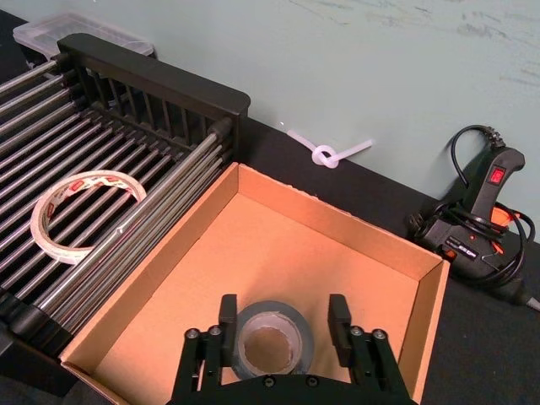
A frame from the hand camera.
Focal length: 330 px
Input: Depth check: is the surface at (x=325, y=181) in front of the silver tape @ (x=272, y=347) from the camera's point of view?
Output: no
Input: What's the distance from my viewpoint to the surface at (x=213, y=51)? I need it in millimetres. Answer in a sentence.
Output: The distance from the camera to the surface at (x=213, y=51) is 374 mm.
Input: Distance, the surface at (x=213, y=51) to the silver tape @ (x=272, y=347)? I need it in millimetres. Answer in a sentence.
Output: In the real scene, the surface at (x=213, y=51) and the silver tape @ (x=272, y=347) are separated by 315 mm, point to point.
